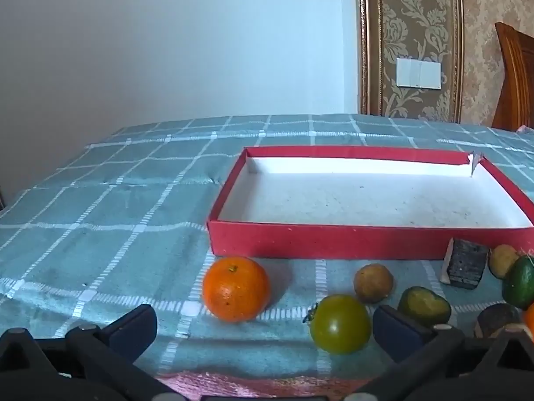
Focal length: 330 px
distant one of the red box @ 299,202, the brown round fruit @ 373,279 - The red box.
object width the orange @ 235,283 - 4.2 cm.
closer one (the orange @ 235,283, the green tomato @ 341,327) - The green tomato.
